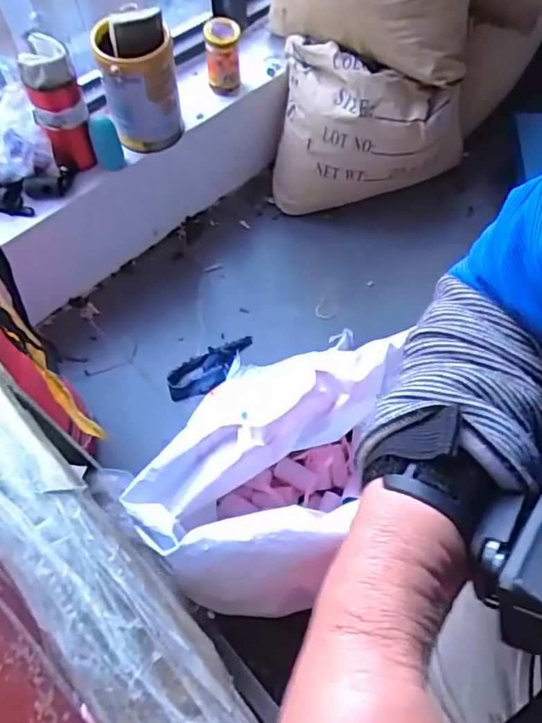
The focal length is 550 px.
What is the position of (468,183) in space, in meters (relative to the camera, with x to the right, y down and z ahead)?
(0.453, -0.408, 1.266)

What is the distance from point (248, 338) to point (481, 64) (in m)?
0.757

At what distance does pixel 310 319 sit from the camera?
110.2 cm

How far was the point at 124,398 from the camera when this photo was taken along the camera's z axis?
1003 mm

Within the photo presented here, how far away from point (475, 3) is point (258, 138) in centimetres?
47.3

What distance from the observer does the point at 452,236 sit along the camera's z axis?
1.191 meters

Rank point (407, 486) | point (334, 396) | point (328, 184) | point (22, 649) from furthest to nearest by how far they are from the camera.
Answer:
point (328, 184) → point (334, 396) → point (22, 649) → point (407, 486)

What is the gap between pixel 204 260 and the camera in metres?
1.167

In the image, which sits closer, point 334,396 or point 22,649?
point 22,649

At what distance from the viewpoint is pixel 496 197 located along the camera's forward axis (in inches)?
49.01

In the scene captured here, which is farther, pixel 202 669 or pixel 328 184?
pixel 328 184

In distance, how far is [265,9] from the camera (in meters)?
1.151

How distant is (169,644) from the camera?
21.6 cm

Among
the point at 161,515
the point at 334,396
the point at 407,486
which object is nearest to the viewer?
the point at 407,486

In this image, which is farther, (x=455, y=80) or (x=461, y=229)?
(x=461, y=229)

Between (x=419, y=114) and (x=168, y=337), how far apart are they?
0.618m

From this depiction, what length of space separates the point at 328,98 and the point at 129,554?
3.170 feet

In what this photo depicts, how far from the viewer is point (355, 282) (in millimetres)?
1143

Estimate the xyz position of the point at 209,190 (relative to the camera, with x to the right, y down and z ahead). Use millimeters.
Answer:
(-134, -373, 1203)

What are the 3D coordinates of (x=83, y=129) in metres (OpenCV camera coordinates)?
(-0.317, -0.391, 0.930)

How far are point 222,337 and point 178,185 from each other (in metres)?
0.357

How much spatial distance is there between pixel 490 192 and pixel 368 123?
1.369ft

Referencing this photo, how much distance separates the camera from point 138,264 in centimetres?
116.8
